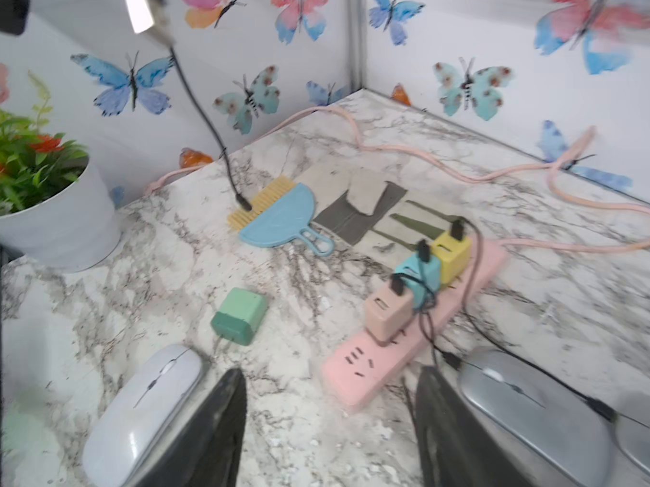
In a mirrored copy of the camera image, which side of the silver wireless mouse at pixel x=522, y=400 would the pink power strip appear on: left or right?

right

If the column index for the silver wireless mouse were accidentally copied from the blue dustpan, would it be too small or too large, with columns numbered left to right?

too small

In top-left-origin pixel coordinates, is the y of the silver wireless mouse minus the y of the blue dustpan negative or positive?

positive

From the wrist camera's view, which side of the blue dustpan faces away from the gripper: left or right?

left

